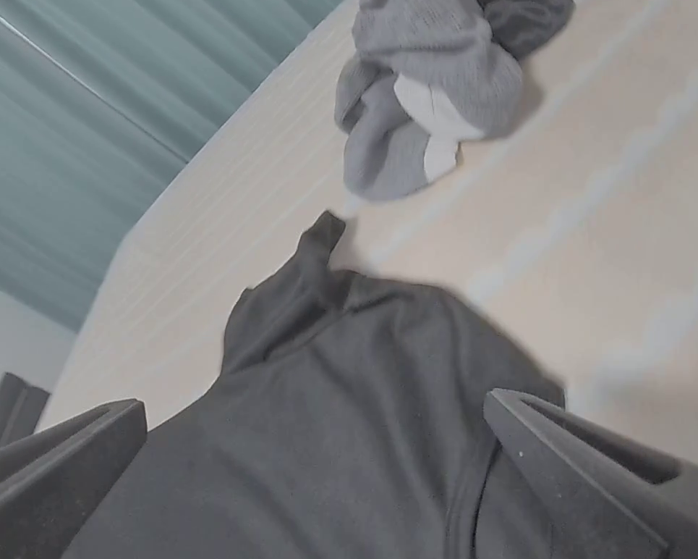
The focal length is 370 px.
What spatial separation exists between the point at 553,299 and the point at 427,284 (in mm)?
70

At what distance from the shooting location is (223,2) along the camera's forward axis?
1062mm

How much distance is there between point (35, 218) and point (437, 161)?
212.8 centimetres

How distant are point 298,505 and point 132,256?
1003 millimetres

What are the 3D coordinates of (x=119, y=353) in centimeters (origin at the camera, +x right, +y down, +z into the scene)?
(-39.9, 14.3, 59.0)

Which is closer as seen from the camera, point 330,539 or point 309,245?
point 330,539

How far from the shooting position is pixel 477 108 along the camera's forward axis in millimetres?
218

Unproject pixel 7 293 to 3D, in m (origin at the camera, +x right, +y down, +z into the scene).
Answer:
(-2.196, 0.183, 1.859)

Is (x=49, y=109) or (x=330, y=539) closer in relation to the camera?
(x=330, y=539)

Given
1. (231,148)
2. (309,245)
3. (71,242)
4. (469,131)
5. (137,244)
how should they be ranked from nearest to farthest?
(469,131) → (309,245) → (231,148) → (137,244) → (71,242)

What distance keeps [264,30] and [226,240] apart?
1094mm

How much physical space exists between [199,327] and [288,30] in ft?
4.064

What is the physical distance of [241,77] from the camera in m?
1.276

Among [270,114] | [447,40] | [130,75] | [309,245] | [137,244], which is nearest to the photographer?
[447,40]

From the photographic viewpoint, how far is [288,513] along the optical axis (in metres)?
0.202

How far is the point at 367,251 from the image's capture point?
28.2 centimetres

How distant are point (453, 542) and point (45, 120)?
74.60 inches

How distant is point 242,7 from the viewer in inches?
42.87

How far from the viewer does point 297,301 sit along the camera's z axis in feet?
0.878

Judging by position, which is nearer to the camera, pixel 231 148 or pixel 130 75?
pixel 231 148

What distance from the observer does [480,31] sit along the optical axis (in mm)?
205

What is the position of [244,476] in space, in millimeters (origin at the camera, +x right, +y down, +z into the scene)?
(-68, 137, 240)

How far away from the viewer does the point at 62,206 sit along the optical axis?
59.75 inches
